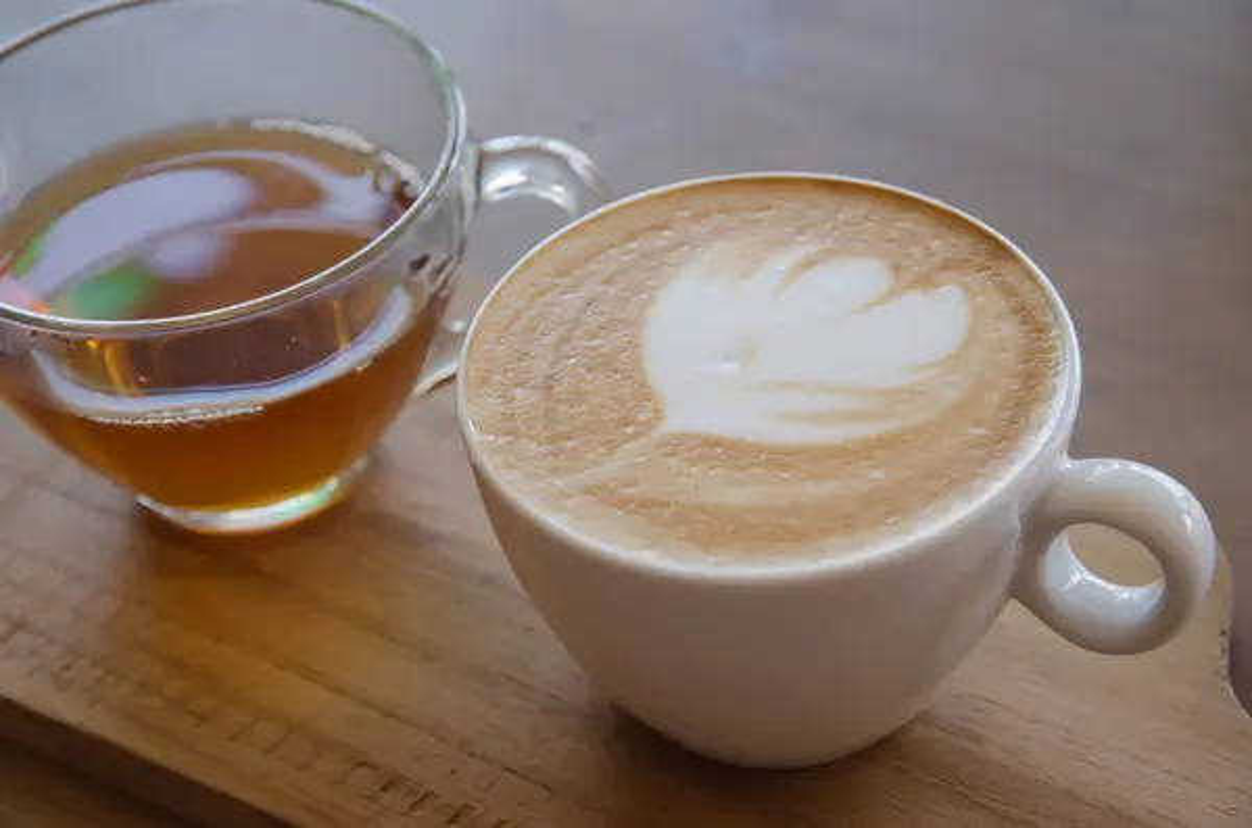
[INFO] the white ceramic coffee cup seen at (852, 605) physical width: 0.09 m
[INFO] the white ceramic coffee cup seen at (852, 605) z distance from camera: 0.34 m
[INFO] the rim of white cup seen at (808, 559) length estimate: 0.09 m
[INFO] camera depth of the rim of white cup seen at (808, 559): 0.34 m
